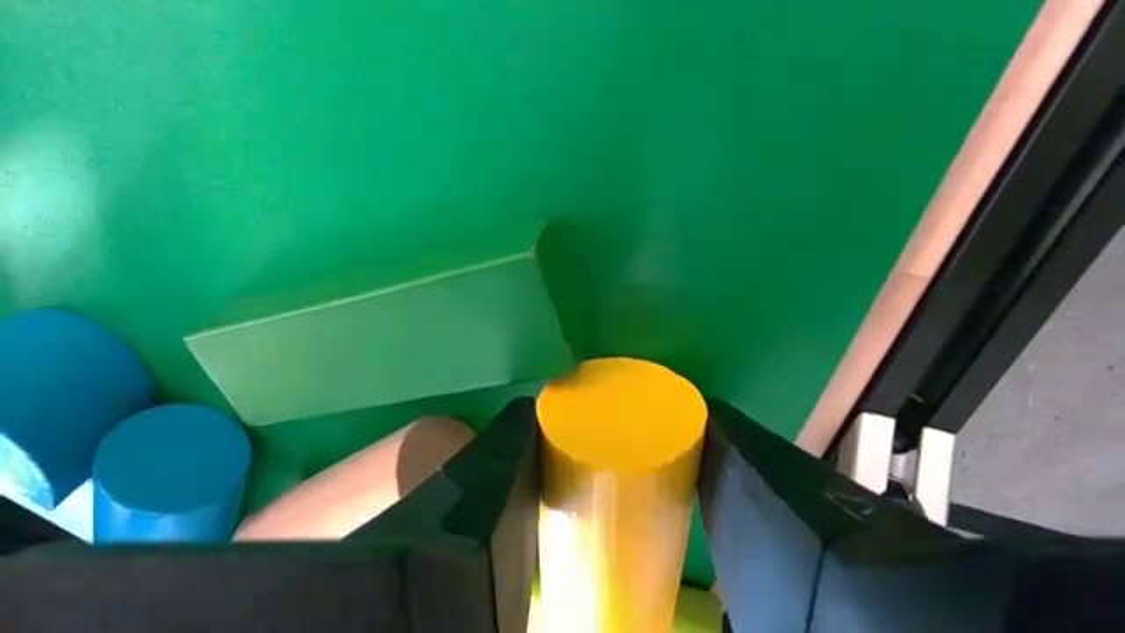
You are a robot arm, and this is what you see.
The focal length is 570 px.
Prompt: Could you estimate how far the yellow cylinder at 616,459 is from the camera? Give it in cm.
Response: 8.5 centimetres

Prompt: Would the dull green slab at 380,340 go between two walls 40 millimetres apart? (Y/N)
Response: Y

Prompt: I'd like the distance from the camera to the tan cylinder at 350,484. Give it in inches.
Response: 4.3 inches

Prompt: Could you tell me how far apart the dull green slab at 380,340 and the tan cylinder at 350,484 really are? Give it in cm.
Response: 3.3 centimetres

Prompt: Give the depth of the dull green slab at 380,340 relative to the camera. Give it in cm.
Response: 9.7 centimetres

